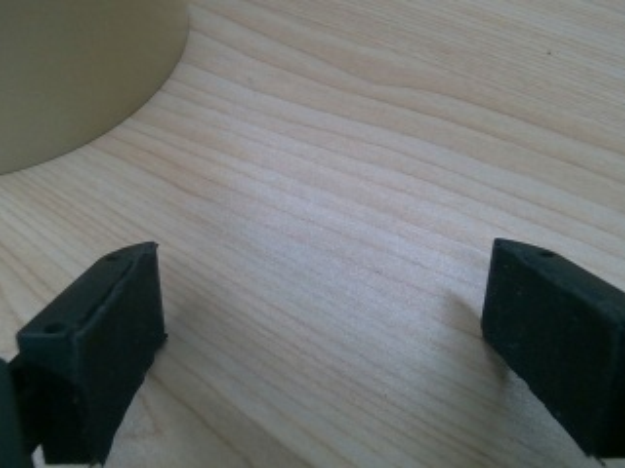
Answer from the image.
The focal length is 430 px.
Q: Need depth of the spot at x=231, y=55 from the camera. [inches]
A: 5.9 in
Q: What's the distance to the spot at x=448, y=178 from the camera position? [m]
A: 0.128 m
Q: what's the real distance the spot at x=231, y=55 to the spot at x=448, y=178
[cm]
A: 8.7 cm
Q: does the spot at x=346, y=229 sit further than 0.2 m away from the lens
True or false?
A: false
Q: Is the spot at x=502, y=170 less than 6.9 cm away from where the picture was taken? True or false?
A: false
